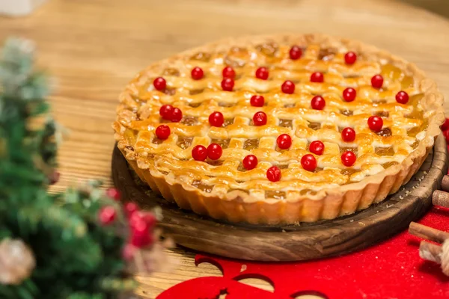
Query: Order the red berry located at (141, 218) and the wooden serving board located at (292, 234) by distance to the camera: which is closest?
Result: red berry
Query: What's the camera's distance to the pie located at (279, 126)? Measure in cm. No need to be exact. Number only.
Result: 79
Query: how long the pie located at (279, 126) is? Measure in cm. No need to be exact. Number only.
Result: 29
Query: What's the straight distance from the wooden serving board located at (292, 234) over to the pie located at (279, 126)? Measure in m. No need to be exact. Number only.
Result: 0.13
